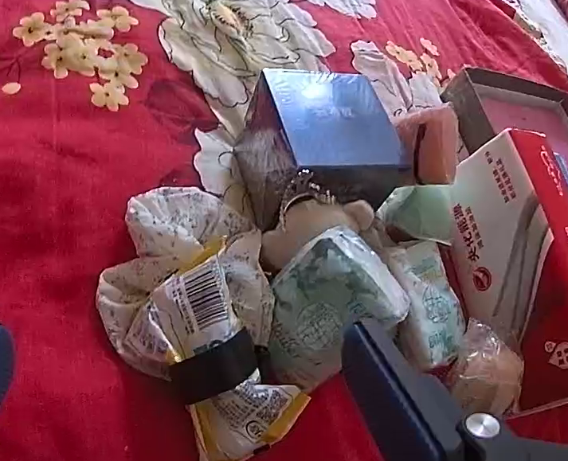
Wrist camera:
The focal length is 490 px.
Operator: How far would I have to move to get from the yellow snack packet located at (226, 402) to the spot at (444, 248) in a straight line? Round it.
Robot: 8 inches
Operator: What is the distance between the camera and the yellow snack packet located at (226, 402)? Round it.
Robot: 8 inches
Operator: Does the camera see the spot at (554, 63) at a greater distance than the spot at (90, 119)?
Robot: yes
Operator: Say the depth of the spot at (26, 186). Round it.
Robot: 9 inches
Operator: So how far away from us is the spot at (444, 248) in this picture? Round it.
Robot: 13 inches
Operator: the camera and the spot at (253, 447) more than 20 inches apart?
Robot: no
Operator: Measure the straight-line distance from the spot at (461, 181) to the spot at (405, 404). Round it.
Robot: 10 inches
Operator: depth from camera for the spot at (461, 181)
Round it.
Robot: 13 inches
